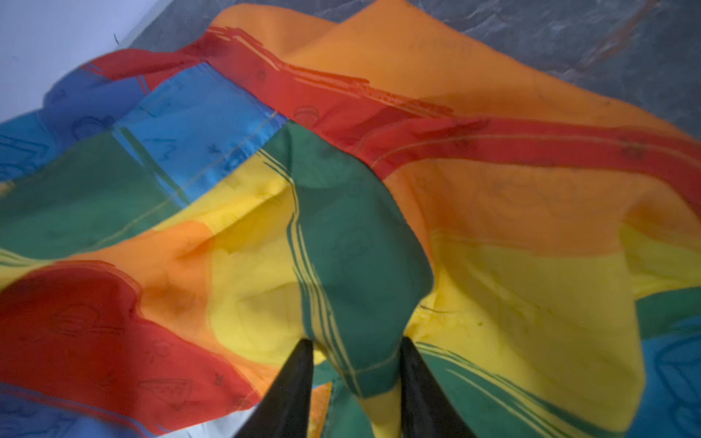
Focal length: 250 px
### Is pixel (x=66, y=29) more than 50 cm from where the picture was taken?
No

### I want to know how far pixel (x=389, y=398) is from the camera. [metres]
0.081 m

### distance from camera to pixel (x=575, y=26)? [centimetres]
9.6 cm

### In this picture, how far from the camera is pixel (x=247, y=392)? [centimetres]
15.9 cm

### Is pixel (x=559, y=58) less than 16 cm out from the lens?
Yes

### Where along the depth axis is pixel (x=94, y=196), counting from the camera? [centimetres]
9.3 cm

